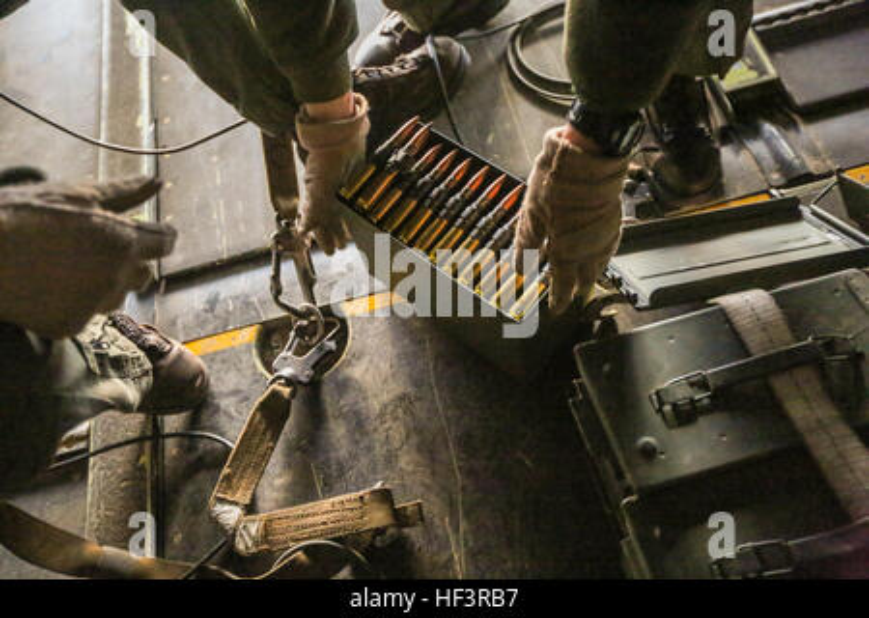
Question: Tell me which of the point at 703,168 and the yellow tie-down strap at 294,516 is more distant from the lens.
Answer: point at 703,168

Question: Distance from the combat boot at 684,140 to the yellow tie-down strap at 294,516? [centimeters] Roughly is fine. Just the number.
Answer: 61

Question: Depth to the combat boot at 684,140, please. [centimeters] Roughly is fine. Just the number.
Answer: 90

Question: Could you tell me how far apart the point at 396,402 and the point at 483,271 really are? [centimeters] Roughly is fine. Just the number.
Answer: 20

